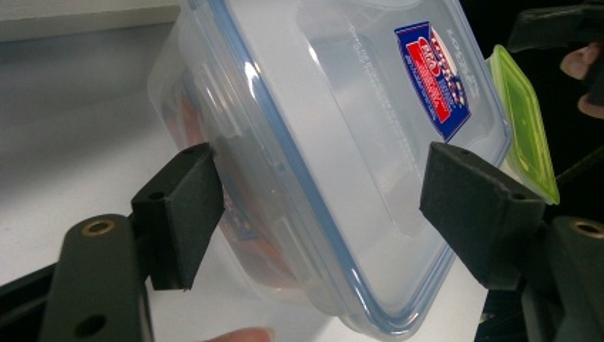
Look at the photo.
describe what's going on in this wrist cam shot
A clear plastic food box with a blue-edged lid sits tilted between two black gripper fingers over a pale surface. A bright green-rimmed item is partly visible behind it on the right, against a dark background. Bits of a person's fingers show at the bottom and right edges.

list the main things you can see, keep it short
Clear plastic containers, black gripper fingers, part of a human hand

Tell me how far into the scene the container at pixel 335,120 sits, measured from the camera. No need to be exact.
9 cm

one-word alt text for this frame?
Container

